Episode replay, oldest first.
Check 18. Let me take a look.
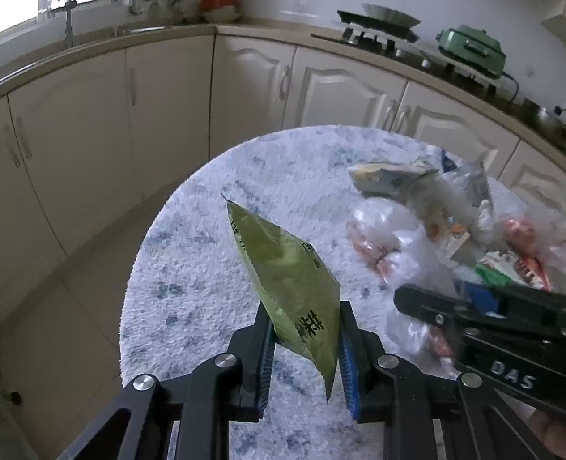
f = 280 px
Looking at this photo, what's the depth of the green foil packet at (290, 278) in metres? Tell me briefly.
Close to 0.099 m.
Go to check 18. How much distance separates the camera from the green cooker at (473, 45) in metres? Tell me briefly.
The green cooker at (473, 45) sits about 0.607 m away.
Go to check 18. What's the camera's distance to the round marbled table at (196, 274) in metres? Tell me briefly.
That's 0.199 m.
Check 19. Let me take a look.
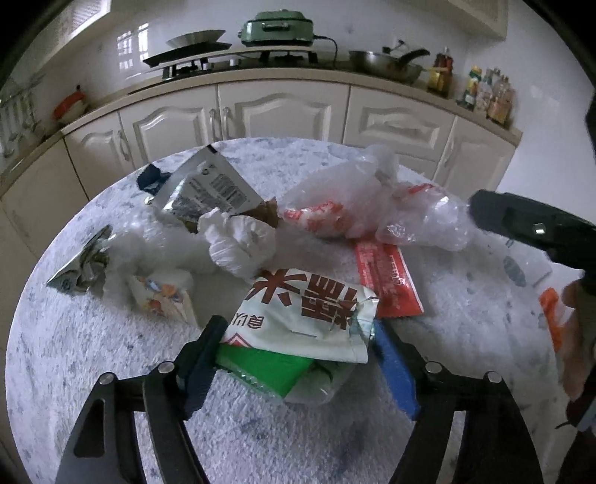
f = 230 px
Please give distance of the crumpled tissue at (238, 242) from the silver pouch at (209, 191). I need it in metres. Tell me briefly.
0.047 m or so.
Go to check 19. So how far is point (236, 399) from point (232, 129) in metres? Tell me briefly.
~0.762 m
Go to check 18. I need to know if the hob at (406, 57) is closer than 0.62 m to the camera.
No.
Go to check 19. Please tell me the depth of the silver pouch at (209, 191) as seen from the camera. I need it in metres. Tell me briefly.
Estimated at 0.152 m.
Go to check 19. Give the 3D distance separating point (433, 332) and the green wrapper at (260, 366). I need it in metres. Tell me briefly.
Around 0.121 m.
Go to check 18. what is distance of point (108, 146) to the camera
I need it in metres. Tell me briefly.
0.852 m.
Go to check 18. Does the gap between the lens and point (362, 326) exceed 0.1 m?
Yes.
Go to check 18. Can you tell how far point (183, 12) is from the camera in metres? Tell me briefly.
1.234 m.
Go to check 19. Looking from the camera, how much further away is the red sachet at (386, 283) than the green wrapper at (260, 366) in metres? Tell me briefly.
The gap is 0.061 m.
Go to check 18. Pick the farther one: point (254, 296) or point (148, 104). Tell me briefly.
Probably point (148, 104).
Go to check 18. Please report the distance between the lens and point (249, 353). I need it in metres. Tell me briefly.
About 0.082 m from the camera.
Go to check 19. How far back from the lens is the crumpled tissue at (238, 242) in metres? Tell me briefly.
Somewhere near 0.140 m.
